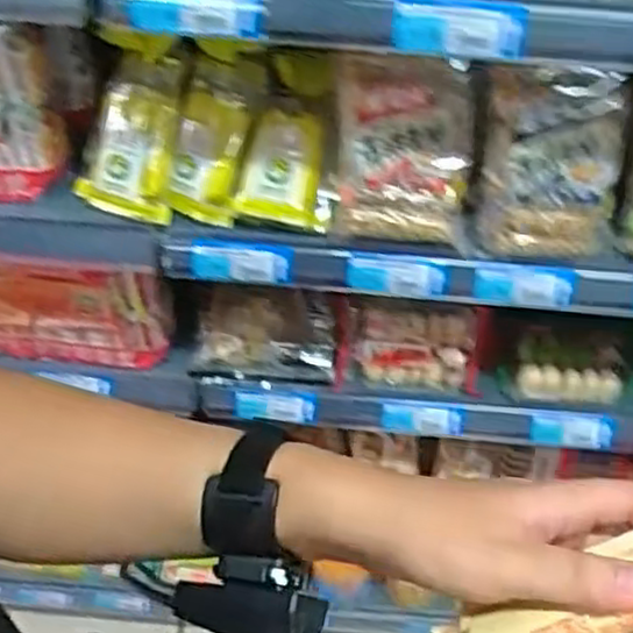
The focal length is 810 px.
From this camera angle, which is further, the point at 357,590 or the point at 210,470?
the point at 357,590

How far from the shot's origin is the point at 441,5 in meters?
0.607

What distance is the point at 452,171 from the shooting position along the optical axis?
773 millimetres

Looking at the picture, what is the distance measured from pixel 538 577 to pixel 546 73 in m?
0.482

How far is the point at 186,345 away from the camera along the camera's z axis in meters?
1.071

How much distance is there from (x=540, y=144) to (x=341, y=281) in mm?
247

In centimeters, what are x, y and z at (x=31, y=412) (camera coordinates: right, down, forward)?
(-13.3, 4.5, 41.4)

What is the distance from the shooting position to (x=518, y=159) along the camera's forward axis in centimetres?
73.0

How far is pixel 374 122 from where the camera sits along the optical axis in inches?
29.90

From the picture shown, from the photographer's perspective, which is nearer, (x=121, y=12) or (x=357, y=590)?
(x=121, y=12)

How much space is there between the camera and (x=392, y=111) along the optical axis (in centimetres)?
75.4

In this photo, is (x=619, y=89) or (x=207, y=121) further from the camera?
(x=207, y=121)

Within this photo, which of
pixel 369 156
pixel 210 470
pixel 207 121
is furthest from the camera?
pixel 207 121

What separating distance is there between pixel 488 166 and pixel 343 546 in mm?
479

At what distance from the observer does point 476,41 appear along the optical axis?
615 mm

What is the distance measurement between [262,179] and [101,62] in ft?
0.736

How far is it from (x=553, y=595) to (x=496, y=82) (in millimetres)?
478

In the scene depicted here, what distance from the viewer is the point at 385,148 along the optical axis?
75.7 centimetres

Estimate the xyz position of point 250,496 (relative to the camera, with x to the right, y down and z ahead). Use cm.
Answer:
(-2.8, 8.1, 37.9)

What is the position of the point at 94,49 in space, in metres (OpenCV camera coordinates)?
(-0.227, -0.282, 0.883)

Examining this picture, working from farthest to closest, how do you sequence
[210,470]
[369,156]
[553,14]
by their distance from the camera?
[369,156]
[553,14]
[210,470]

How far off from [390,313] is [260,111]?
293 mm

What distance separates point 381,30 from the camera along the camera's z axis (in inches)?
24.83
